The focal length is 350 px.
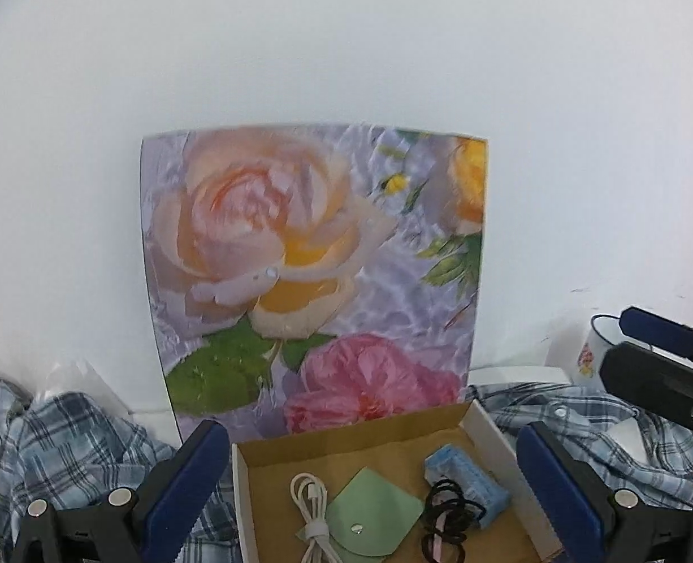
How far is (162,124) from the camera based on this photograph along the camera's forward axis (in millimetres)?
241

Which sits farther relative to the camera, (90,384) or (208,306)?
(90,384)

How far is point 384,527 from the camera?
230 mm

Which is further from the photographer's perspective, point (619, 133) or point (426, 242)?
point (619, 133)

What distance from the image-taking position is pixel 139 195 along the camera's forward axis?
257mm

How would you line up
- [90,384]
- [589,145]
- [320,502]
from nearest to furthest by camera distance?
[320,502], [90,384], [589,145]

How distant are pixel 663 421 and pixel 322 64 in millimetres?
568

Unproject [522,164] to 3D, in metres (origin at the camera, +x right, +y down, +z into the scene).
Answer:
(0.193, -0.137, 0.339)

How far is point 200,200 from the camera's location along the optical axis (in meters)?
0.253

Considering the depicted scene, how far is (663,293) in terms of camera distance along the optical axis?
53.1 cm

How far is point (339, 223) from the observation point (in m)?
0.277

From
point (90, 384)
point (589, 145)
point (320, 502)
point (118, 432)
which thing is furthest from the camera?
point (589, 145)

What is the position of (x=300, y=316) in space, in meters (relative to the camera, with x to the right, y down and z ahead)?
(-0.038, 0.029, 0.288)

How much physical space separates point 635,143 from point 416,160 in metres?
0.398

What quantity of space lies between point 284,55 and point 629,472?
522 millimetres

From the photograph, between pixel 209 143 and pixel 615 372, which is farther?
pixel 209 143

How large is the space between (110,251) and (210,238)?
0.367 ft

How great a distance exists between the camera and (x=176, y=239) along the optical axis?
0.839 ft

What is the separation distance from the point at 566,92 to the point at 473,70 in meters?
0.138

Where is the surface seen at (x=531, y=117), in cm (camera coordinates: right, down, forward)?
(19.8, -18.9, 31.6)

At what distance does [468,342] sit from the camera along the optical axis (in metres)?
0.324

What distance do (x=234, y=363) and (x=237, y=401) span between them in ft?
0.127

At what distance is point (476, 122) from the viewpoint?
30.8 centimetres
